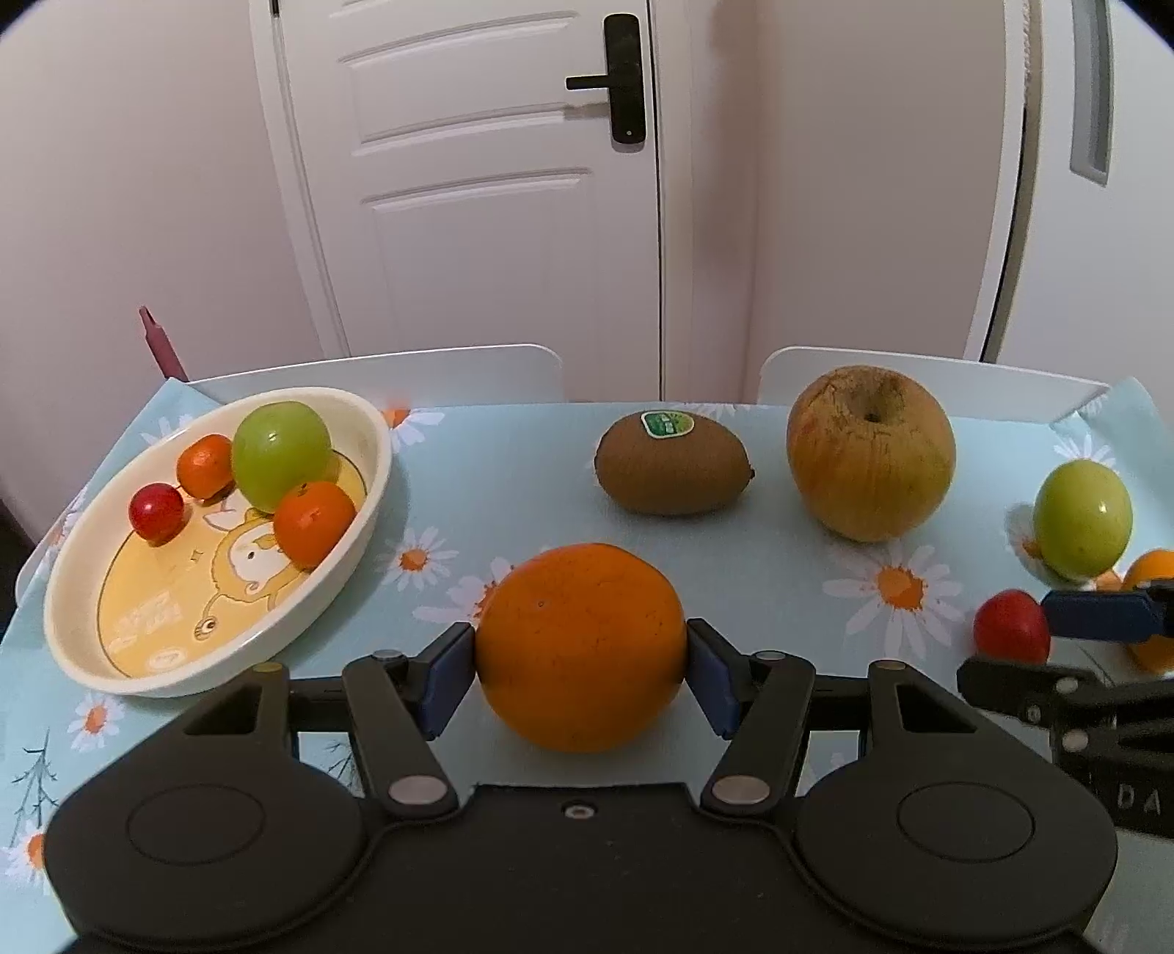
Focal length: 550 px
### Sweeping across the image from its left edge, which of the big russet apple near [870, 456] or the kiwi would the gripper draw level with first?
The kiwi

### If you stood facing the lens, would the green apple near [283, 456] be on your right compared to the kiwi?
Yes

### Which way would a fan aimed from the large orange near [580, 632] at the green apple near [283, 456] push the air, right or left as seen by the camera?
Left

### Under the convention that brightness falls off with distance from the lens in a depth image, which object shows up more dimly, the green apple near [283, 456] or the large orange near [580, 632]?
The green apple

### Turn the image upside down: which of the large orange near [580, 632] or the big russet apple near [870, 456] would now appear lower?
The big russet apple

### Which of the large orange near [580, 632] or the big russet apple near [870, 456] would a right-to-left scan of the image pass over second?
The large orange

